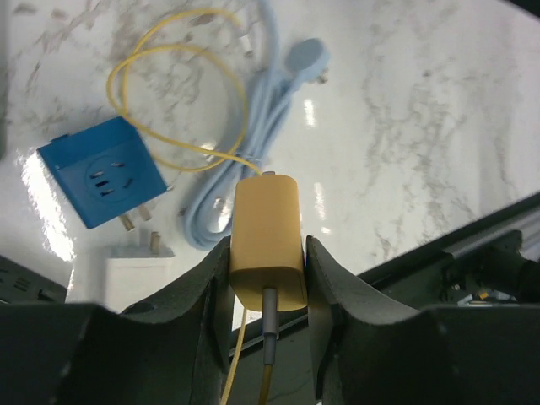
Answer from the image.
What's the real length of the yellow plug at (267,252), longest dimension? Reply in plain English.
I'd guess 0.05m.
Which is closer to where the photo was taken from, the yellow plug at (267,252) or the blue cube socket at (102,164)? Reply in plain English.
The yellow plug, it seems.
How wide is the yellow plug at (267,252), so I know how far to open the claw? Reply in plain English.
That'd be about 0.03m.
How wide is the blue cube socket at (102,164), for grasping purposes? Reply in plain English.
Around 0.06m across.
